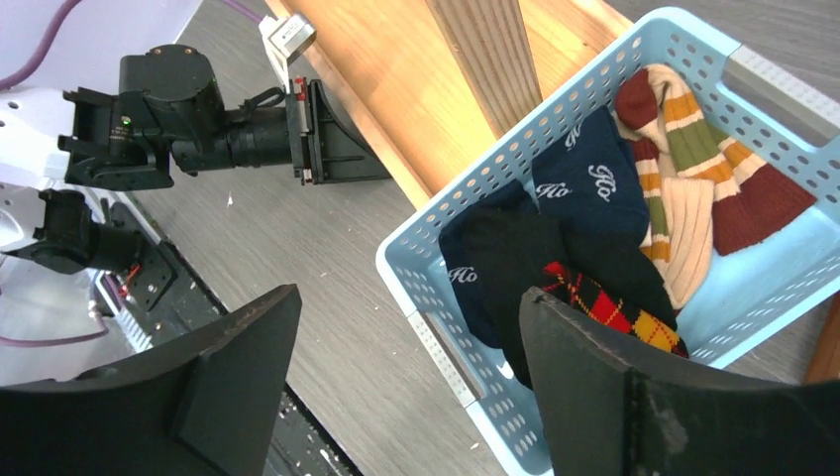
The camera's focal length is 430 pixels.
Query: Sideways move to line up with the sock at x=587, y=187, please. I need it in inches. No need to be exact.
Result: 6 to the right
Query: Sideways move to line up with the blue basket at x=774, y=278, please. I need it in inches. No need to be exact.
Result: 10 to the right
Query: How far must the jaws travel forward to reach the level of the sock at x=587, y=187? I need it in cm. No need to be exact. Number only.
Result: 17
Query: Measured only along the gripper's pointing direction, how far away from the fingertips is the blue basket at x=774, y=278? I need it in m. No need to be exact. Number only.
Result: 0.10
